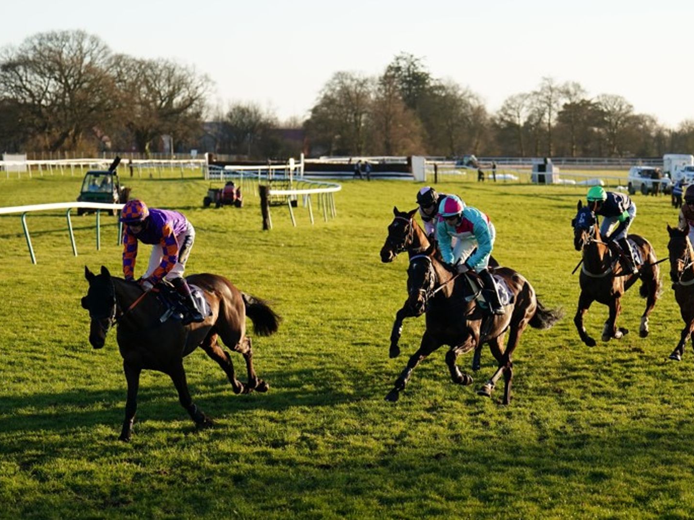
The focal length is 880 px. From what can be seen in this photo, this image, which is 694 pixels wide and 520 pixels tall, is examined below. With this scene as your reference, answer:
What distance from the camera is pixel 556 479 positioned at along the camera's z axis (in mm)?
6624

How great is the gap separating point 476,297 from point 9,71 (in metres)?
72.2

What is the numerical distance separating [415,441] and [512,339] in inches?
88.7

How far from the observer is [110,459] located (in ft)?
23.7

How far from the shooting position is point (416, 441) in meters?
7.61

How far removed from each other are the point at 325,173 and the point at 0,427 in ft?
149

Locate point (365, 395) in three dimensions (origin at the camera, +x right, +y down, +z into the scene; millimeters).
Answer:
(190, 1411, 9189)

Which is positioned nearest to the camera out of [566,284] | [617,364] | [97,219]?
[617,364]

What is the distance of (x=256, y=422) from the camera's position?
322 inches

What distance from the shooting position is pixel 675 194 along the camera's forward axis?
35.8m

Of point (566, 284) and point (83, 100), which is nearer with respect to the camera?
point (566, 284)

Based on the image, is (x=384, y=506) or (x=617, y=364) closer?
(x=384, y=506)

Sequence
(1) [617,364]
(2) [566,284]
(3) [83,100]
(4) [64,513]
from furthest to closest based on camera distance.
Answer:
(3) [83,100] → (2) [566,284] → (1) [617,364] → (4) [64,513]

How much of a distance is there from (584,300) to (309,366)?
3737 millimetres

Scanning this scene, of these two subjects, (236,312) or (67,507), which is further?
(236,312)

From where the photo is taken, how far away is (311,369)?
10.3 m

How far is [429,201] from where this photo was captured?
968 centimetres

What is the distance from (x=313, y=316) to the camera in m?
13.7

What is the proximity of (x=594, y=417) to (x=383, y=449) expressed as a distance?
2247mm

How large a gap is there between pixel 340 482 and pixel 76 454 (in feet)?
7.43

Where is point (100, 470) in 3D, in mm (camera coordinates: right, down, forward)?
(-1912, 1641, 6956)

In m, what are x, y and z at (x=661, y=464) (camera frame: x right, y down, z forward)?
(2.52, 1.64, 6.94)

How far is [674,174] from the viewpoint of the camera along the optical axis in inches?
1969
